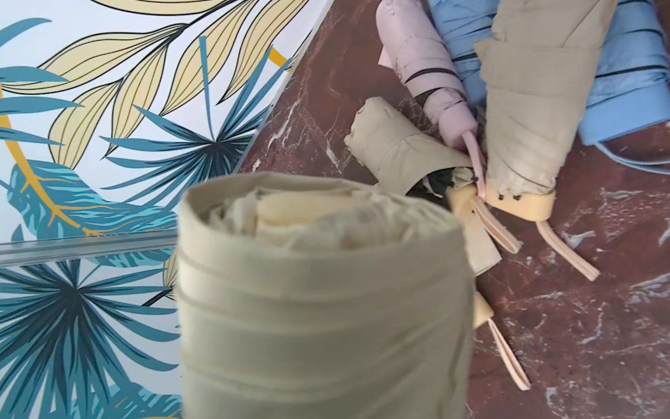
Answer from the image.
camera depth of point (115, 344): 72 centimetres
point (629, 237) depth estimate: 28 centimetres
point (258, 411) depth estimate: 5 centimetres
camera-to-point (75, 23) distance: 41 centimetres
point (60, 340) camera depth: 67 centimetres
point (485, 207) distance from lens: 33 centimetres
